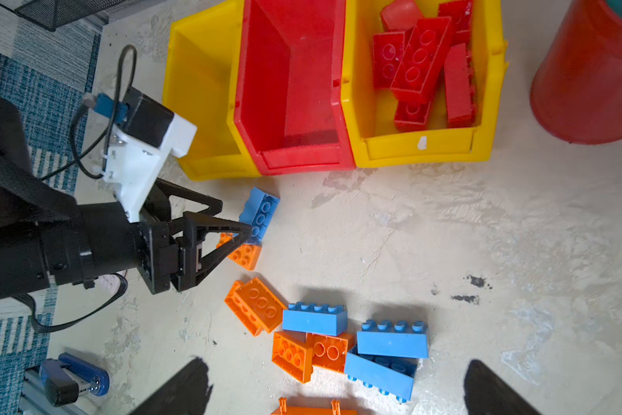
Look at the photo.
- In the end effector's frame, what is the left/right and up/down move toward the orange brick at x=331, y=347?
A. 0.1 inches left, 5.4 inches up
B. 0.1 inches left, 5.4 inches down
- B
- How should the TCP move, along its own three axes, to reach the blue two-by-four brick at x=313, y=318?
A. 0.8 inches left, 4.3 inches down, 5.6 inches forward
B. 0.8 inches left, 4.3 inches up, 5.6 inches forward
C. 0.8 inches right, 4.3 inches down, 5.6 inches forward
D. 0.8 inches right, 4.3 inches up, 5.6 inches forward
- A
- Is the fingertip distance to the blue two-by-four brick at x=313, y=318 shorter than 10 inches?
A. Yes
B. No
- A
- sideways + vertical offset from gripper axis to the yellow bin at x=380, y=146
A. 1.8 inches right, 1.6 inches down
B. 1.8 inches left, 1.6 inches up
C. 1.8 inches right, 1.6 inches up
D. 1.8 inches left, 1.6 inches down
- C
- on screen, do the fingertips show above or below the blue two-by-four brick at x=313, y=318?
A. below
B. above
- A
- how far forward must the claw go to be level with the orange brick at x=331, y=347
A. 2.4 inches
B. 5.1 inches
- B
